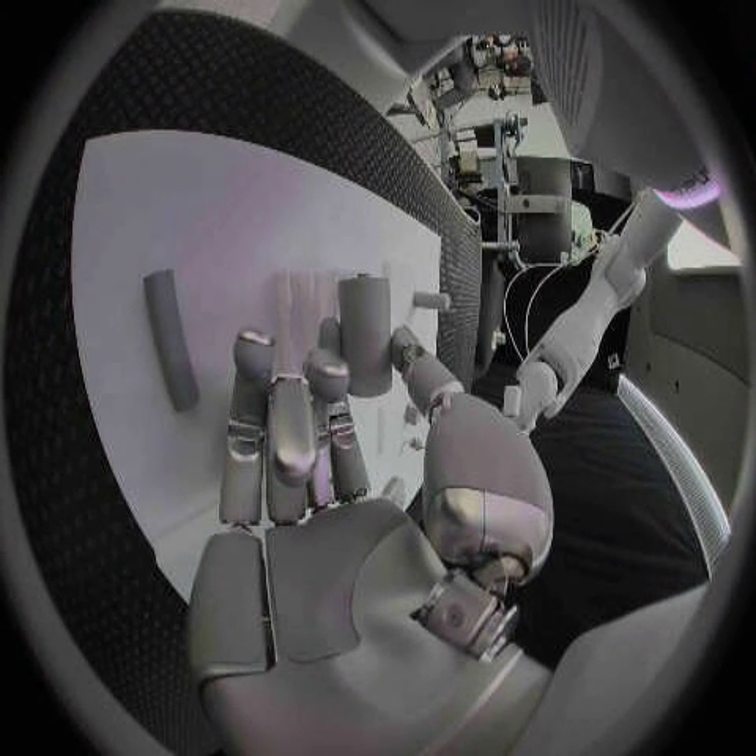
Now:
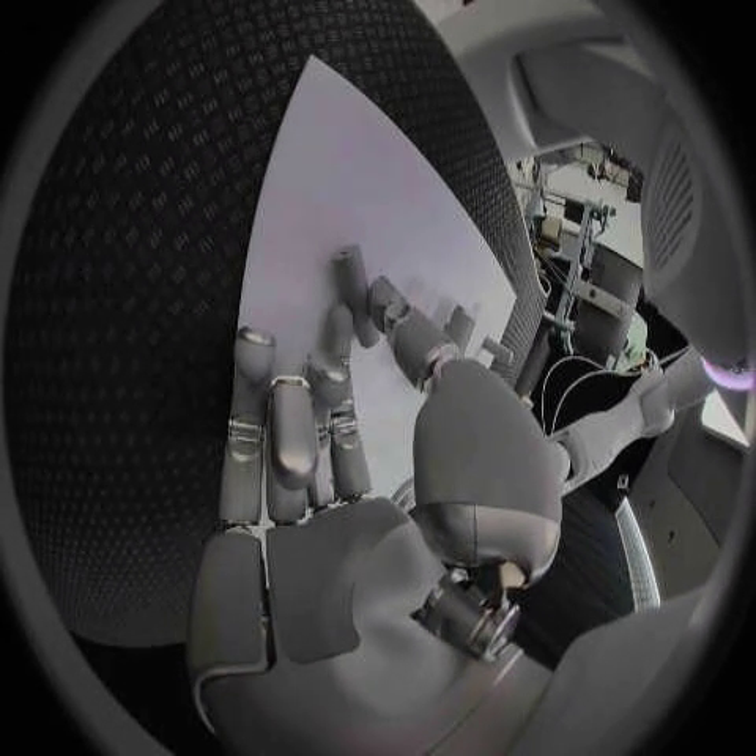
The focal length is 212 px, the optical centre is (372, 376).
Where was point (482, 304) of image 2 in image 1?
[394, 260]
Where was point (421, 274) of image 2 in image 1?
[291, 268]
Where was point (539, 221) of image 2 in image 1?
[455, 161]
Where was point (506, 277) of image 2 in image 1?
[420, 223]
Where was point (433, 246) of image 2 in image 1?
[297, 229]
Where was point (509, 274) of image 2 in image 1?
[425, 220]
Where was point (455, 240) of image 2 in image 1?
[328, 208]
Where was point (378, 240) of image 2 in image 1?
[217, 261]
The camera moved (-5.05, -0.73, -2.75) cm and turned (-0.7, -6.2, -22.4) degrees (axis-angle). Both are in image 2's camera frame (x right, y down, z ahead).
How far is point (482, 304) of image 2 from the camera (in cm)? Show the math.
In image 1: (394, 260)
Lens distortion: too large to triangulate
Estimated depth ≈ 23.3 cm
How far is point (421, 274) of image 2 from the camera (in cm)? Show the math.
In image 1: (291, 268)
Lens distortion: too large to triangulate
Estimated depth ≈ 15.3 cm
